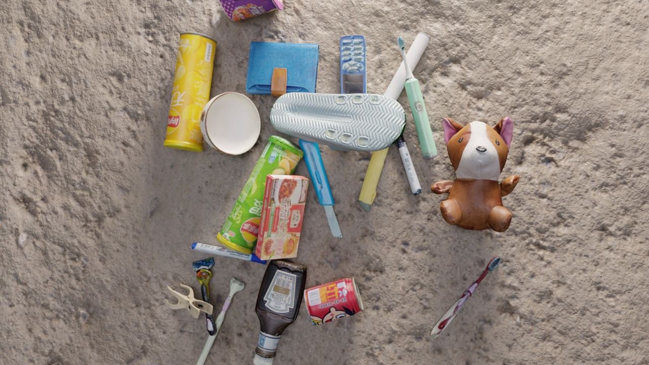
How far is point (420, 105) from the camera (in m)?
0.82
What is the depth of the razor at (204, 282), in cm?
86.8
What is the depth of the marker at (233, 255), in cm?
88.0
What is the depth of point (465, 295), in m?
0.82
